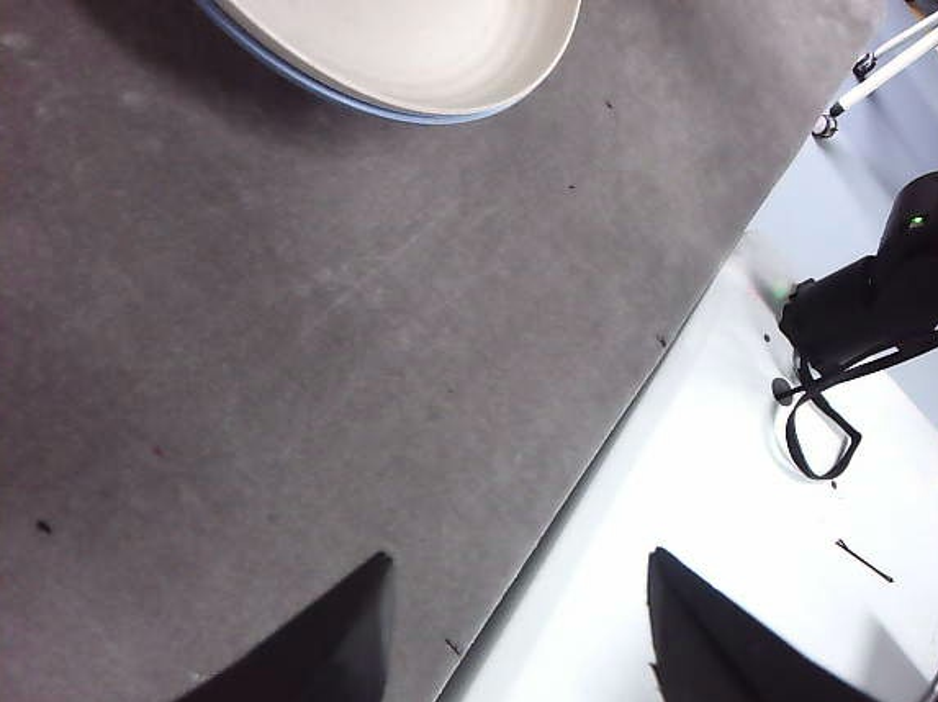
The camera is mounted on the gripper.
Question: how much further forward from the gripper tips to the white plate at (414, 56)
Answer: 29.6 centimeters

Question: What is the lateral distance, with direction, from the gripper tips to the white plate at (414, 56)?
Answer: left by 5.4 centimeters

Question: Self-check: in my camera frame, up or down to aim at the white plate at (414, 56)?
Answer: up

